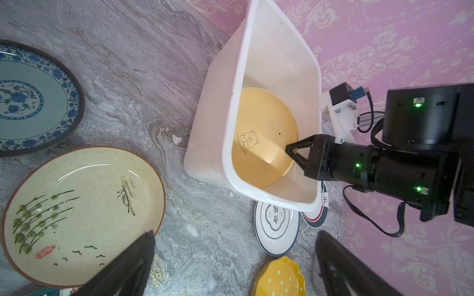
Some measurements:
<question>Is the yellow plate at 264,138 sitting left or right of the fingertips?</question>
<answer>Right</answer>
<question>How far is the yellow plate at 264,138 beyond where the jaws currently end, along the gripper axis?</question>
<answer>26.6 centimetres</answer>
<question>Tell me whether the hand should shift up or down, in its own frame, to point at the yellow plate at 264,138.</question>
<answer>Down</answer>
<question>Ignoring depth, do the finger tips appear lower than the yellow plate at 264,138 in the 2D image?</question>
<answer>Yes</answer>
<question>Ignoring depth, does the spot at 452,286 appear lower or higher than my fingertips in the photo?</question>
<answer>Lower</answer>
